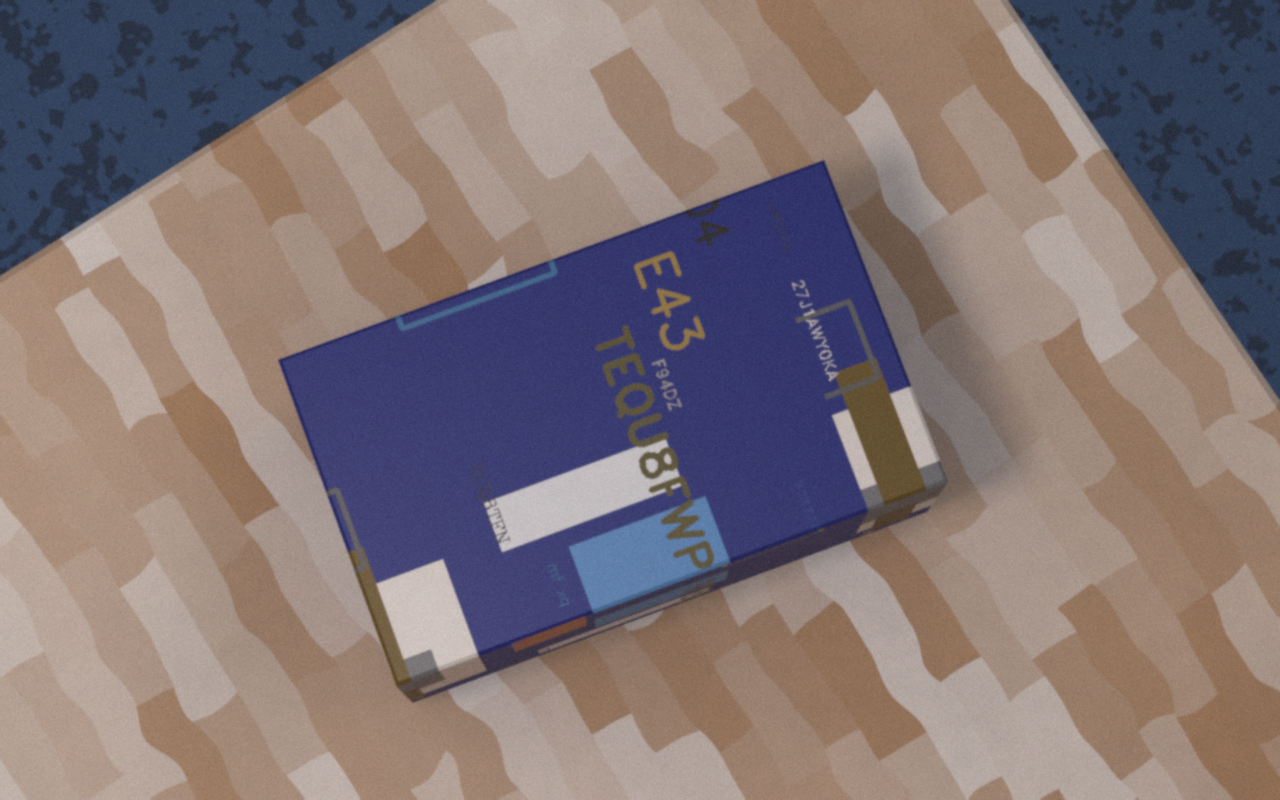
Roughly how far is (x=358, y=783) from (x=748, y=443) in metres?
0.129

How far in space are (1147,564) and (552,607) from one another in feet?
0.496

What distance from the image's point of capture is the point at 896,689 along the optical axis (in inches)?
34.41

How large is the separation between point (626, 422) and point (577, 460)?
1.3 cm

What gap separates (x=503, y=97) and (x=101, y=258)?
102 millimetres

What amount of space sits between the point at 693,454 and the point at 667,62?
0.119 metres

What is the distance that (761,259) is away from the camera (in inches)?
32.45

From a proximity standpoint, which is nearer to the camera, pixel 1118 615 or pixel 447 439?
pixel 447 439

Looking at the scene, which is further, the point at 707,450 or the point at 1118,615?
the point at 1118,615

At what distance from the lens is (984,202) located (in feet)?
2.919

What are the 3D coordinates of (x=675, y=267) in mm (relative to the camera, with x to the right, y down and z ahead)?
(8, -29, 824)

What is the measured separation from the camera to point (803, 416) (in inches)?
32.27

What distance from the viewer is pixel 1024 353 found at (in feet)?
2.903

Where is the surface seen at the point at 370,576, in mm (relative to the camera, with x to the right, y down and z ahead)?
(-58, 38, 815)

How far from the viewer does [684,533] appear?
816 mm

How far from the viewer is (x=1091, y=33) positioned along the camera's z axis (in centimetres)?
175.2

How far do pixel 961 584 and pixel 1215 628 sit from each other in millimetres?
60

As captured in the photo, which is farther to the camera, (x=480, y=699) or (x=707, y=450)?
(x=480, y=699)

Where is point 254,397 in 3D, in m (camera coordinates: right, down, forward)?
(-0.090, -0.001, 0.883)

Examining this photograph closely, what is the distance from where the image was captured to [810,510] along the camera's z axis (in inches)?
32.16

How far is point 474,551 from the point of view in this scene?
81.5 centimetres
